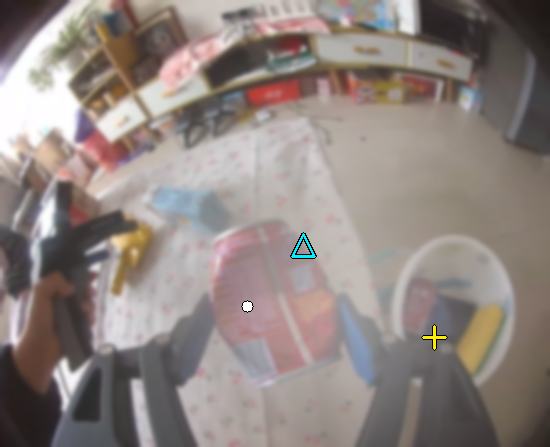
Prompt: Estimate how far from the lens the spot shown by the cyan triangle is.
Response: 4.4 in.

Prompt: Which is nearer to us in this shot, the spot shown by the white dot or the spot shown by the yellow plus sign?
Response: The spot shown by the white dot.

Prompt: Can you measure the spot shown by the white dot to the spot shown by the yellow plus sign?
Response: 10.9 in.

